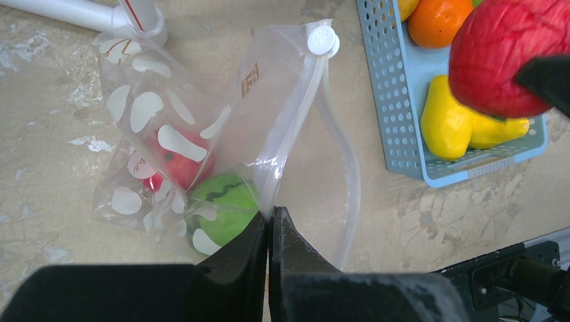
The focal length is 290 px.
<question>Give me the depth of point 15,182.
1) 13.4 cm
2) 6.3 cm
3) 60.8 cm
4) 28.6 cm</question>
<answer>4)</answer>
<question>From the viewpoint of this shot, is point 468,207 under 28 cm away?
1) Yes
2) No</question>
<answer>2)</answer>
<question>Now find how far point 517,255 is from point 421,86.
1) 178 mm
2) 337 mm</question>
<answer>2)</answer>
